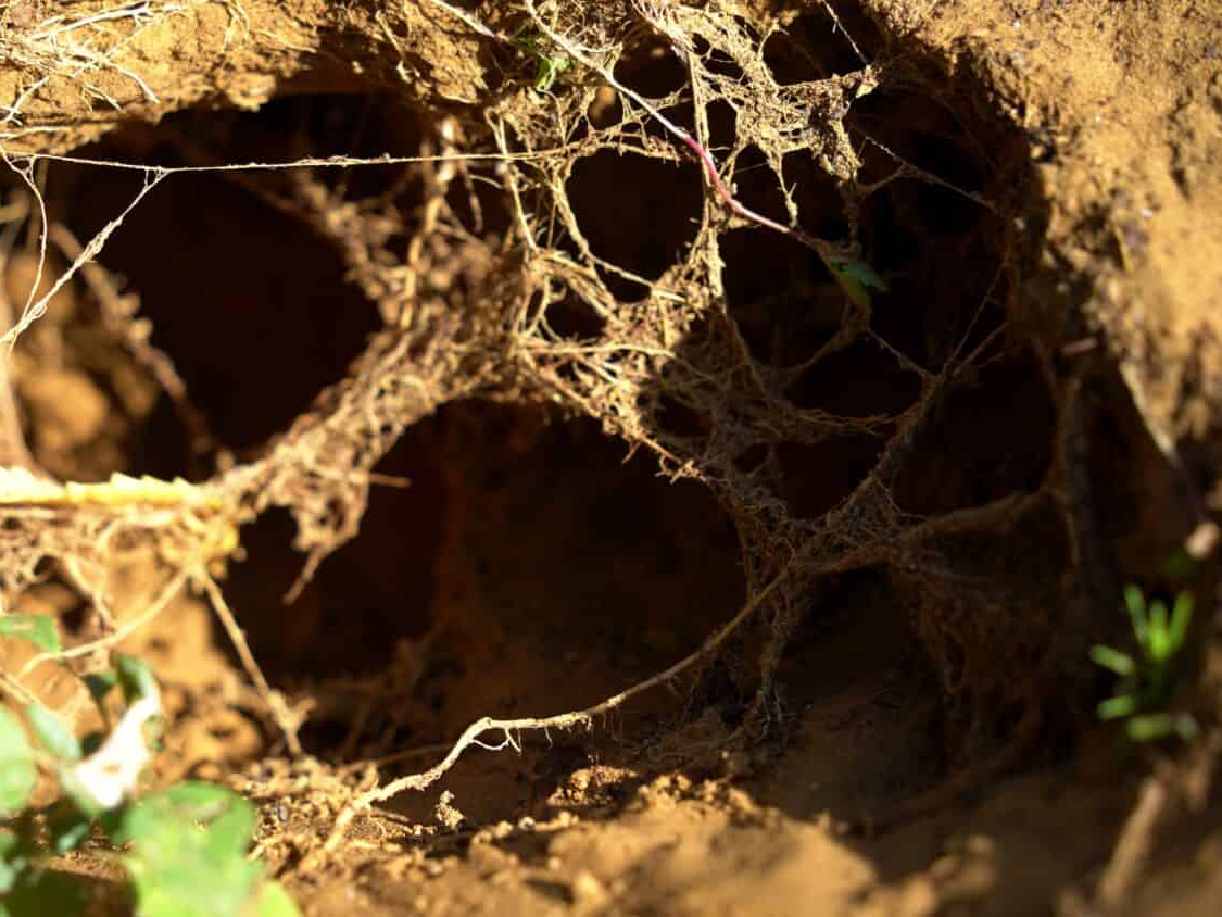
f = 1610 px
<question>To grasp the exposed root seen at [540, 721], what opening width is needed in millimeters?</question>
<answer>2 millimetres</answer>
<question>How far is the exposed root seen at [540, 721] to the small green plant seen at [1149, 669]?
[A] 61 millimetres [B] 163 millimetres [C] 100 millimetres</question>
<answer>C</answer>
